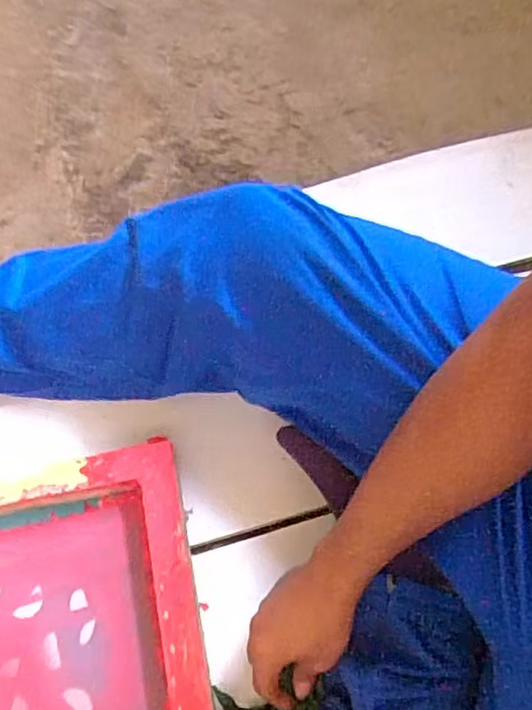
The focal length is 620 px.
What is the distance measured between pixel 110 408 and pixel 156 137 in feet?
1.29

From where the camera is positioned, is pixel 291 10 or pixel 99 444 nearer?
pixel 99 444

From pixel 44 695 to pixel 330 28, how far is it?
34.88 inches

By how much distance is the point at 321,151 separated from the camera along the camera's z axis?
2.784 feet

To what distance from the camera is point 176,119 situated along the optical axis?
87.3 cm

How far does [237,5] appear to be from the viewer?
93.9 centimetres

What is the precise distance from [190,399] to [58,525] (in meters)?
0.20

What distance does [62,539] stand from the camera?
0.62m

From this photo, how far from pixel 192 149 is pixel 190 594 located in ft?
1.87

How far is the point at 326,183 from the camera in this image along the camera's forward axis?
0.79 metres

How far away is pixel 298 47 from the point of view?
36.01 inches

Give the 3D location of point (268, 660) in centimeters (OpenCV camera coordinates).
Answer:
(0.0, 26.8, 50.1)

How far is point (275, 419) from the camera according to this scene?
26.53 inches

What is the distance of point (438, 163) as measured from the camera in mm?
793

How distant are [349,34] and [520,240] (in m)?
0.36

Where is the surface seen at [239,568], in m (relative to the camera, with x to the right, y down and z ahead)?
(-0.030, 0.224, 0.607)

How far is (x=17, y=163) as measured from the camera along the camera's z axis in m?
0.85

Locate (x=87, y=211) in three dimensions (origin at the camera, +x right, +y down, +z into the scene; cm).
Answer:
(-23.4, -17.4, 80.9)

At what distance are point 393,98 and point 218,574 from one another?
2.149ft
